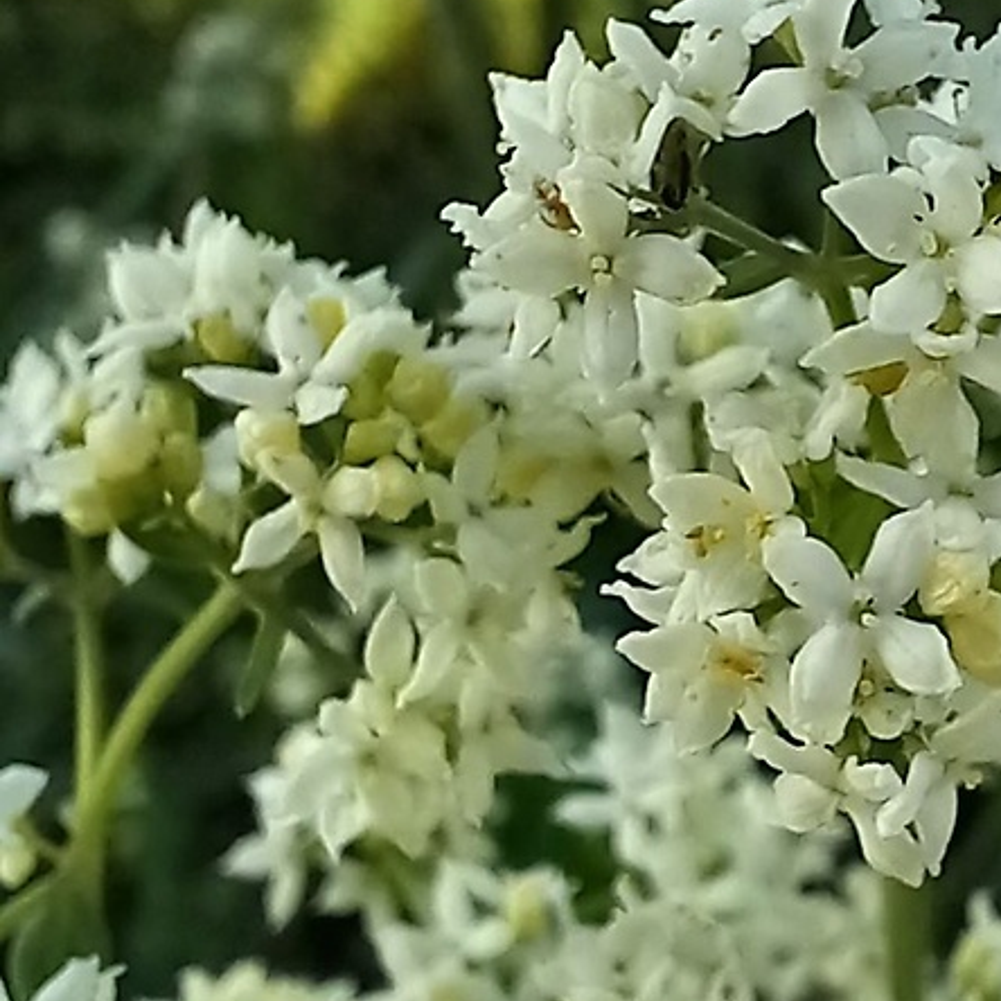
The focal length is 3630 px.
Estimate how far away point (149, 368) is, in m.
0.122
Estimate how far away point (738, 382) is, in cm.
11.6
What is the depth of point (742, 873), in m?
0.133
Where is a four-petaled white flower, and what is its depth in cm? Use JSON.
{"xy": [855, 627], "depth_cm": 10.8}
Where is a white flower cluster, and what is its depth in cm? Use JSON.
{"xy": [882, 382], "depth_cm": 11.0}
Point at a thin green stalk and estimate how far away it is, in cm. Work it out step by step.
Position in the image: (147, 715)
Edge pixels: (73, 853), (224, 585)
Size in the image = √((224 - 73)² + (853 - 585)²) = 308 px
Real size ≈ 1.0 cm
Distance from the camera = focal length × real size / size in the image = 3630 × 1.0 / 308 = 11.8 cm
